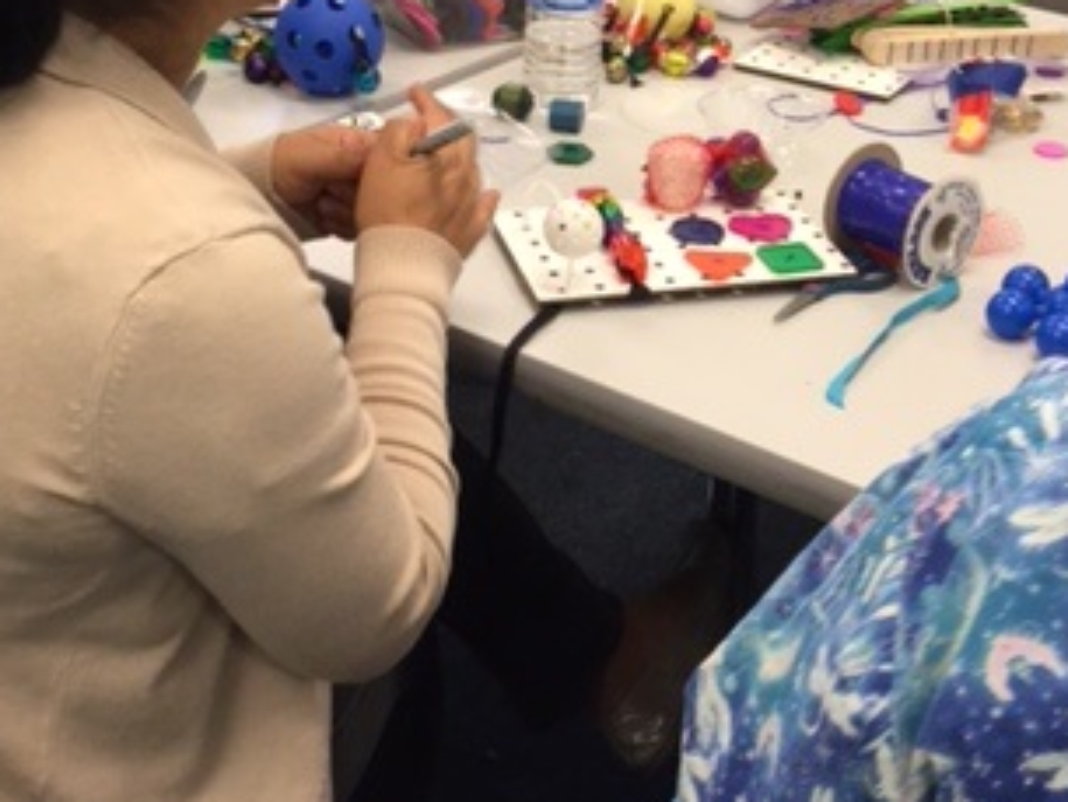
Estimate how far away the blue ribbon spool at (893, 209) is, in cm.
132.6
